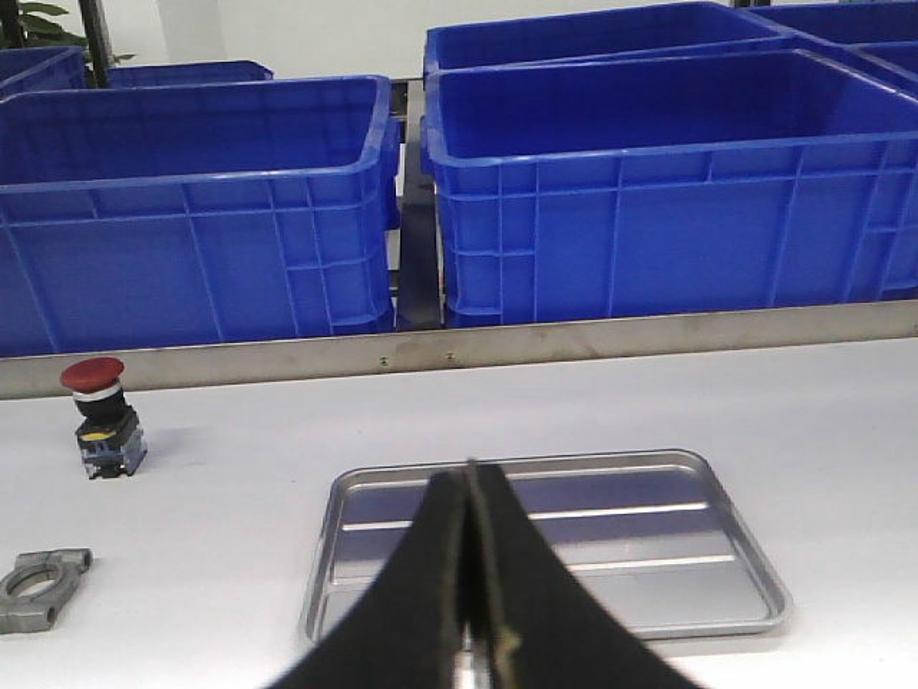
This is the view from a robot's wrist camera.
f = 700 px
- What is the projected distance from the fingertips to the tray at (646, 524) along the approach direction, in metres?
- 0.247 metres
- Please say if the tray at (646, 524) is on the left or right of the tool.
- right
